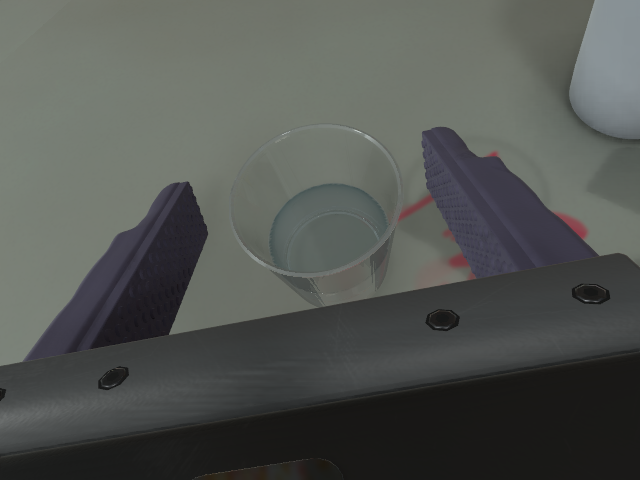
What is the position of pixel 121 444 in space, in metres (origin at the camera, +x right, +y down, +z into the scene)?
(-0.025, 0.026, 0.061)

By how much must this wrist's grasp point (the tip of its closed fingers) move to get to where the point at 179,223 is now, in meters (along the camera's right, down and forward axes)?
(-0.044, 0.016, -0.020)

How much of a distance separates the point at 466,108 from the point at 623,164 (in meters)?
0.094

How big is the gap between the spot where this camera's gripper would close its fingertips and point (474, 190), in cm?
7.5

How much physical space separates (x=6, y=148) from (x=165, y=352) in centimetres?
36.1

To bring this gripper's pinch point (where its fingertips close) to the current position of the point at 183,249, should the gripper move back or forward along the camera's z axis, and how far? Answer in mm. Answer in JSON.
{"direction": "back", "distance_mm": 23}

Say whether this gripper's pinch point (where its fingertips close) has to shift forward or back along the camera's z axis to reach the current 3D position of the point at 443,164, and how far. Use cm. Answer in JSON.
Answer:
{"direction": "back", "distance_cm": 3.8}

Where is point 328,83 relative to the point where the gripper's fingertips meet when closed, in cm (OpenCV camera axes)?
(1.0, -8.7, 14.6)

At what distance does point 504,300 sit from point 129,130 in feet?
1.085

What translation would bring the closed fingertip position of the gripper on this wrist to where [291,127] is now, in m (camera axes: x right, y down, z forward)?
(-0.015, -0.054, 0.134)

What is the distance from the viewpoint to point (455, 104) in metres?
0.304

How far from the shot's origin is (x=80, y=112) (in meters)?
0.360

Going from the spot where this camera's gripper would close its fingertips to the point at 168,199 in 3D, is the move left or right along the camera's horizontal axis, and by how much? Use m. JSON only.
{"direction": "left", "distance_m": 0.049}

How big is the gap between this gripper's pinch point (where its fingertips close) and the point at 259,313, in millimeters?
105

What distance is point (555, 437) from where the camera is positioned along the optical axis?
0.049 meters

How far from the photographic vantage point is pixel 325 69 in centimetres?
33.6

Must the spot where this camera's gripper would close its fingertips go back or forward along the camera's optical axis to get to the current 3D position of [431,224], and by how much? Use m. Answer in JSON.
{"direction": "forward", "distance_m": 0.085}

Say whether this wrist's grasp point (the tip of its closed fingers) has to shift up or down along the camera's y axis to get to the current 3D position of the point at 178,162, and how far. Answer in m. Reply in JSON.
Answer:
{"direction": "up", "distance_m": 0.031}

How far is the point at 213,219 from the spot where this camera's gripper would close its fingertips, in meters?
0.129

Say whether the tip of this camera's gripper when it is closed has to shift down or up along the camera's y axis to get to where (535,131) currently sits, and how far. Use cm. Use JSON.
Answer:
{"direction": "up", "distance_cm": 4.4}
